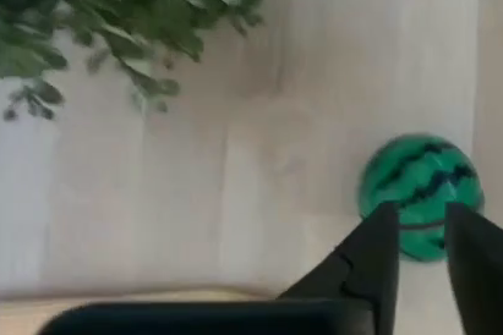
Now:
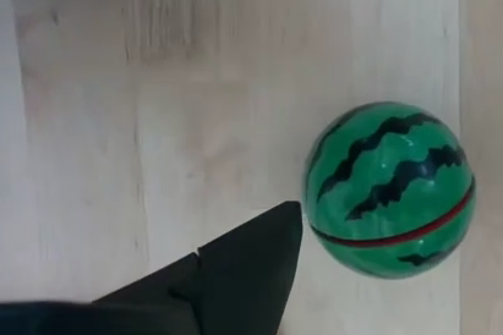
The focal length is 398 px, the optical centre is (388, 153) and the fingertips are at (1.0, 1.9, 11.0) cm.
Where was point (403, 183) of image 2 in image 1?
[436, 186]
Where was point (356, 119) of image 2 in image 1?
[403, 142]
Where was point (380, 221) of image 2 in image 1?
[416, 212]
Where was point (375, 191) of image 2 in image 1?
[416, 190]
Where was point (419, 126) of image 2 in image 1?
[447, 149]
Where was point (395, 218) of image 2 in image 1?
[428, 211]
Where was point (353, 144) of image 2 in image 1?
[401, 158]
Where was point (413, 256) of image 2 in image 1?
[438, 240]
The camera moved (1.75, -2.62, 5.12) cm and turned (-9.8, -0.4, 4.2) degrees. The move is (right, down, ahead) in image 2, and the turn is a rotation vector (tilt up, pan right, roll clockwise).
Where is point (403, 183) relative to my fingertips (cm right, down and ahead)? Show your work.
In image 1: (436, 186)
Lens distortion: small
With the camera's turn undone = (436, 186) rotated by (9.8, 0.4, -4.2) degrees = (439, 114)
Parallax in y = 114 - 183 = -69 px
Pixels from centre = 114 - 153 = -39 px
Depth = (focal length * move down - pixels from centre * move ahead) / parallax = (398 * (-2.62) - (-39) * 5.12) / (-69) = (-1042.76 - (-199.68)) / (-69) = -843.08 / (-69) = 12.2 cm
Right of the camera = (x - centre x) * depth / focal length = (403 - 388) * 12.2 / 398 = 0.5 cm
Down from the camera = (y - centre y) * depth / focal length = (183 - 153) * 12.2 / 398 = 0.9 cm
From the fingertips = (right, down, depth) - fingertips = (0.5, 0.9, 12.2) - (1.0, 1.9, 11.0) = (-0.5, -1.0, 1.2) cm
Would the fingertips close on that exact spot? no
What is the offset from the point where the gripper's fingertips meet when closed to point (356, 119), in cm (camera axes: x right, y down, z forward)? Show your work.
In image 1: (403, 142)
Lens distortion: small
With the camera's turn undone = (403, 142) rotated by (9.8, 0.4, -4.2) degrees = (403, 72)
Parallax in x = 403 - 356 = 47 px
Pixels from centre = 403 - 388 = 15 px
Depth = (focal length * move right - pixels from centre * move ahead) / parallax = (398 * 1.75 - 15 * 5.12) / 47 = (696.5 - 76.8) / 47 = 619.7 / 47 = 13.2 cm
Right of the camera = (x - centre x) * depth / focal length = (356 - 388) * 13.2 / 398 = -1.1 cm
Down from the camera = (y - centre y) * depth / focal length = (119 - 153) * 13.2 / 398 = -1.1 cm
From the fingertips = (right, down, depth) - fingertips = (-1.1, -1.1, 13.2) - (1.0, 1.9, 11.0) = (-2.1, -3.0, 2.2) cm
Would the fingertips close on that exact spot? no
